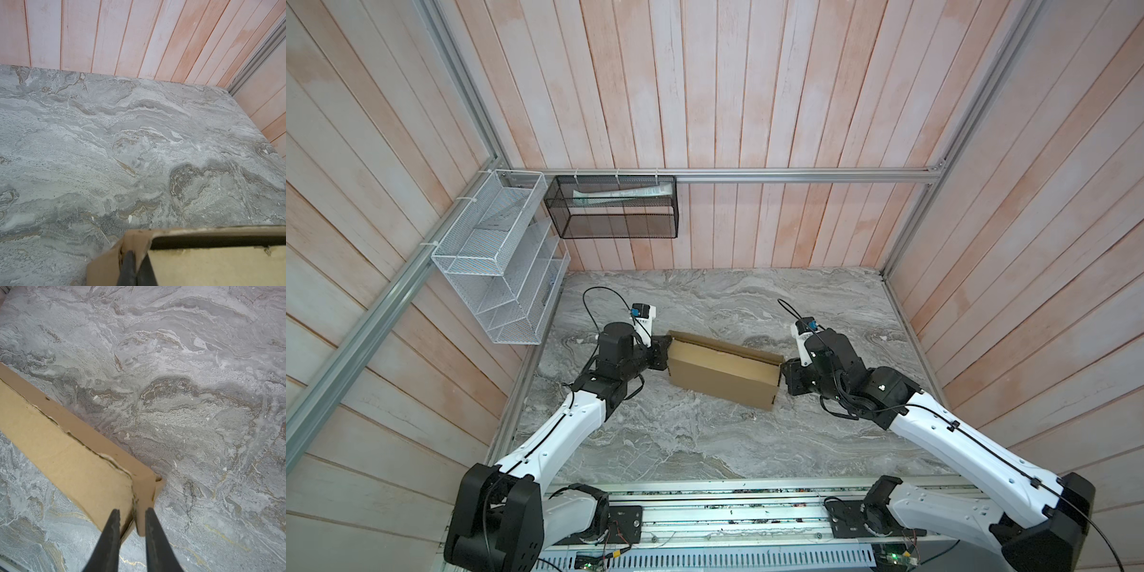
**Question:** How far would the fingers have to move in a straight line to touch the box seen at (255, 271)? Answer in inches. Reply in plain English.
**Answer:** It's 3.8 inches.

